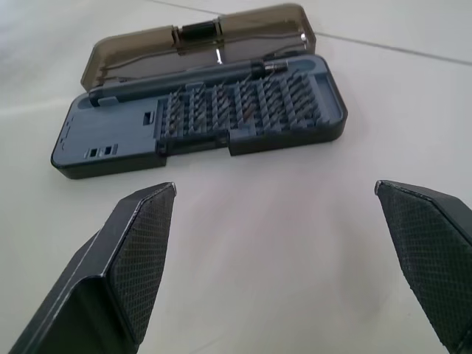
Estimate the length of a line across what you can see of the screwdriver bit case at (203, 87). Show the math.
Actual size ≈ 20.7 cm
Edges: (69, 108), (329, 69)
Size in the image = √((329 - 69)² + (108 - 69)²) = 263 px
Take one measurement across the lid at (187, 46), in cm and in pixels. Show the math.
Actual size ≈ 21.4 cm
Edges: (87, 64), (310, 26)
Size in the image = √((310 - 87)² + (64 - 26)²) = 226 px
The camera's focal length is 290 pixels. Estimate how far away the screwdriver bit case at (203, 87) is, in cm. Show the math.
Depth = focal length · actual size / size in the image = 290 · 20.7 / 263 = 22.8 cm
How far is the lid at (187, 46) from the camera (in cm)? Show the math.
Depth = focal length · actual size / size in the image = 290 · 21.4 / 226 = 27.5 cm
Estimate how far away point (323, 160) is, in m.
0.195
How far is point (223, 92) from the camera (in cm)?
21.7
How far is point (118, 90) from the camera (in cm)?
22.6
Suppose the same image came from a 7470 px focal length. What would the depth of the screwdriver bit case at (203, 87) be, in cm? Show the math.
Depth = focal length · actual size / size in the image = 7470 · 20.7 / 263 = 587.9 cm
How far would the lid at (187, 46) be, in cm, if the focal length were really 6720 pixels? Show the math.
Depth = focal length · actual size / size in the image = 6720 · 21.4 / 226 = 636.3 cm
